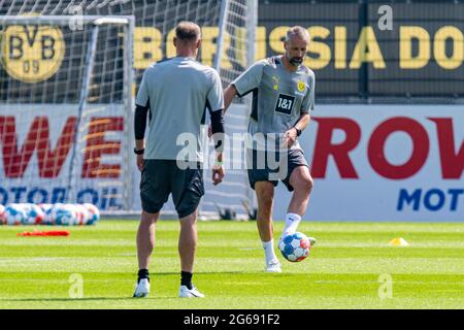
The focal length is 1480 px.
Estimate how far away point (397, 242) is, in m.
16.797
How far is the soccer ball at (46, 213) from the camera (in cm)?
2068.8
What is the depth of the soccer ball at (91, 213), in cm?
2100.0
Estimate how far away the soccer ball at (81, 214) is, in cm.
2084.4
